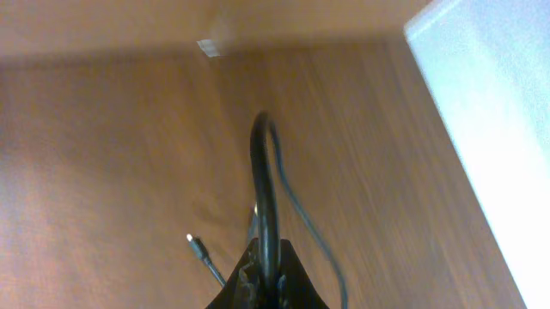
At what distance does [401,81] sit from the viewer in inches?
21.65

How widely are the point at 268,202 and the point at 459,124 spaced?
0.577 m

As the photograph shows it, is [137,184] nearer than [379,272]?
Yes

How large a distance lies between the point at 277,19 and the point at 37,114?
0.300 metres

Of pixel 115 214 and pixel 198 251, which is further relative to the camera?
pixel 198 251

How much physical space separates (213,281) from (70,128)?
9.05 inches

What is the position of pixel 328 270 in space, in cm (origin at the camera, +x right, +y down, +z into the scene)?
(7.1, 15.4, 37.1)

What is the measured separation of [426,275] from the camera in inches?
17.10

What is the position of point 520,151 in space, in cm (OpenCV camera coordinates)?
(40.9, -0.6, 46.1)

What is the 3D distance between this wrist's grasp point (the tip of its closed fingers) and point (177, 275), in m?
0.248

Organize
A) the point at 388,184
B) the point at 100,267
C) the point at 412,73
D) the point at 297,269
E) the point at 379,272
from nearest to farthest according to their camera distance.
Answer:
the point at 297,269 < the point at 100,267 < the point at 379,272 < the point at 388,184 < the point at 412,73

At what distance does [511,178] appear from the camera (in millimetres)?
480

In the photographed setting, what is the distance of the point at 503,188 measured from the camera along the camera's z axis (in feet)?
1.618

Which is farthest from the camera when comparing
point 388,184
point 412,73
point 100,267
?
point 412,73

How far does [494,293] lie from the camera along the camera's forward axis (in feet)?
1.581

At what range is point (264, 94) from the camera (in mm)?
411

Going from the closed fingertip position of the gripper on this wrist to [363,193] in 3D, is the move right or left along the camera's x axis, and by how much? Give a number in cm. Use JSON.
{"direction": "right", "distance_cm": 13.8}

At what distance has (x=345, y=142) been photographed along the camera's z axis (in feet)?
1.463

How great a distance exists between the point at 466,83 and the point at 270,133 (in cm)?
38.7

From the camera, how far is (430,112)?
56.0 cm

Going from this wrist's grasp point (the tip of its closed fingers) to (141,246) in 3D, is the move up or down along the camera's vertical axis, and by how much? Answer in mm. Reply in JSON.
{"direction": "down", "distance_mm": 63}

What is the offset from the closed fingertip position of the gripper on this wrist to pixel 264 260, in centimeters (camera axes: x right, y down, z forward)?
(-0.2, -0.6, -2.1)

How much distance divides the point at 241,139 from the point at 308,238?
0.159 m

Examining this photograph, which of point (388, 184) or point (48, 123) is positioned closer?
point (48, 123)

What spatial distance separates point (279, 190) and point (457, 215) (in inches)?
13.96

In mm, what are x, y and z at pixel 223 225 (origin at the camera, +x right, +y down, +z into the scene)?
(-63, 84, 334)

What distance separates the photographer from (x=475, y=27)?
18.61 inches
